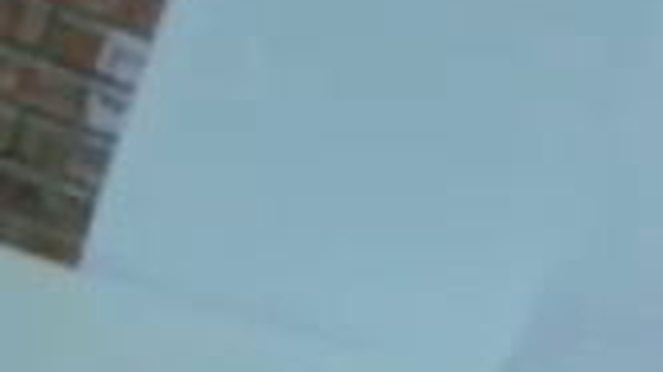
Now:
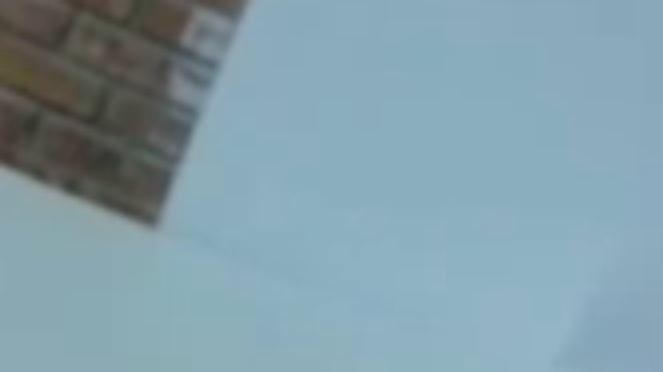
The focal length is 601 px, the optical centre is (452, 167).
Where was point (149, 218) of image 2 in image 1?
[71, 254]
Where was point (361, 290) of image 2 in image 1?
[296, 313]
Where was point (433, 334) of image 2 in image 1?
[373, 352]
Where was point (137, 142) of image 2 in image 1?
[57, 173]
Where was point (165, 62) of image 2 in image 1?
[81, 88]
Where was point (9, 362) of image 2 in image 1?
out of view
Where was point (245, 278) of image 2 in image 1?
[175, 311]
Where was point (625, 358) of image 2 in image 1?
[572, 355]
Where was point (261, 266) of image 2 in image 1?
[191, 296]
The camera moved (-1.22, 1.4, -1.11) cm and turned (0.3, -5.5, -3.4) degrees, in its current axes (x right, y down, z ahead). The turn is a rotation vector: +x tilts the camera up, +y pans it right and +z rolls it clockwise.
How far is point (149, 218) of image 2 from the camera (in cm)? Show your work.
Same point in image 1: (71, 254)
Lens distortion: too large to triangulate
Depth ≈ 67.6 cm
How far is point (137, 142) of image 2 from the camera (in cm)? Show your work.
Same point in image 1: (57, 173)
Lens distortion: too large to triangulate
Depth ≈ 64.6 cm
